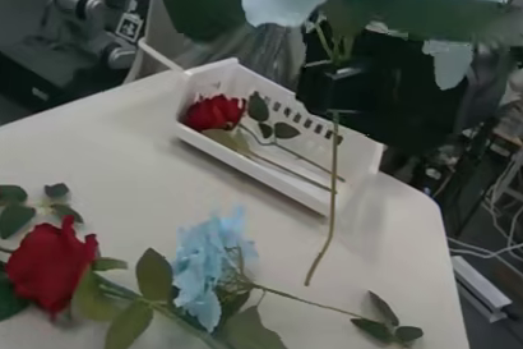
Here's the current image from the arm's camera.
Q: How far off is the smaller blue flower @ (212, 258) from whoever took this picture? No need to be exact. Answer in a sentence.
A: From the lens, the smaller blue flower @ (212, 258) is about 507 mm away.
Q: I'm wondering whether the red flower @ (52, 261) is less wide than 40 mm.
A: no
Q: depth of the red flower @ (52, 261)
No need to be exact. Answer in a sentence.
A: The red flower @ (52, 261) is at a depth of 425 mm.
